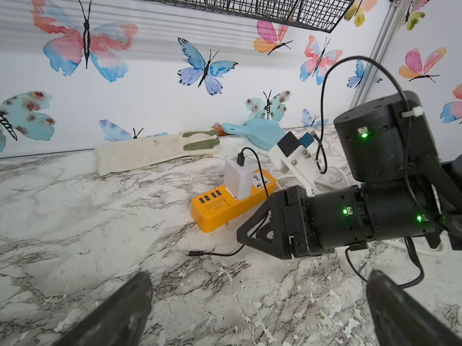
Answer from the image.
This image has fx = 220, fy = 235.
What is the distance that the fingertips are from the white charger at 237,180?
I estimate 25.8 cm.

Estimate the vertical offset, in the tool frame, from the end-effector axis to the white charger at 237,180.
Go 10.4 cm down.

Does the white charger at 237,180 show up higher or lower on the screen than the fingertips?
In the photo, the white charger at 237,180 appears higher than the fingertips.

